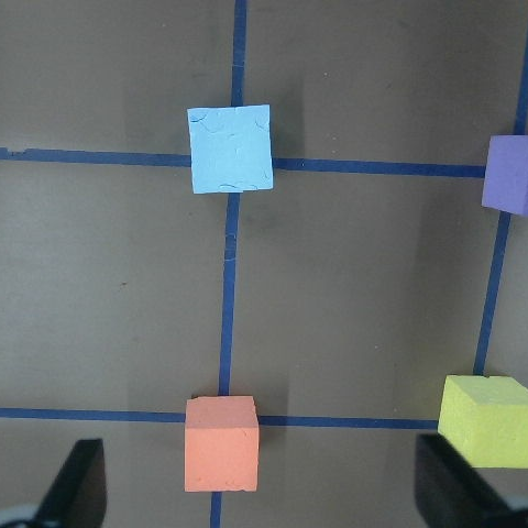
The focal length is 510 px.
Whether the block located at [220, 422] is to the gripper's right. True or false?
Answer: False.
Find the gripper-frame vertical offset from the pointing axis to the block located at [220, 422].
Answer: Down by 4 in.
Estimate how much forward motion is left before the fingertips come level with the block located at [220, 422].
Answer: 10 in.
